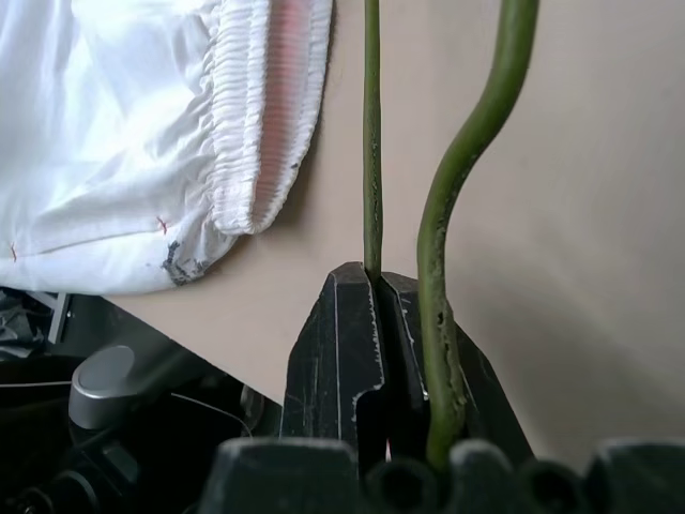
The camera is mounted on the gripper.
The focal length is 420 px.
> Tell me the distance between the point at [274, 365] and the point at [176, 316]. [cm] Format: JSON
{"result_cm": 6.3}
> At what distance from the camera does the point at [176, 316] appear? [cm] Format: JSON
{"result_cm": 20.2}
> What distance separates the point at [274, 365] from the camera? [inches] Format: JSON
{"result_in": 6.7}
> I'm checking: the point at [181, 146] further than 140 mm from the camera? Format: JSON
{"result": true}
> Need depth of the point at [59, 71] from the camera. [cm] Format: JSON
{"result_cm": 27.3}
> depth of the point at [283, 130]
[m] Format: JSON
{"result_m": 0.159}
